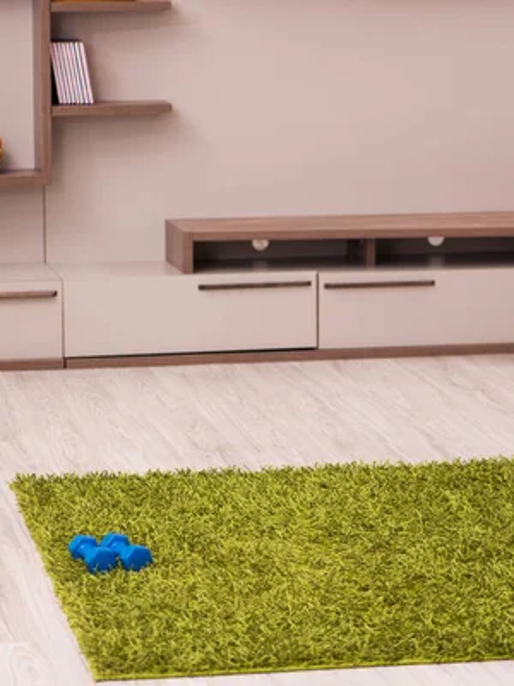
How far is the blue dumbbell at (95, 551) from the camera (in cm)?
456.7
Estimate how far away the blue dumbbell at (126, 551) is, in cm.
459.8
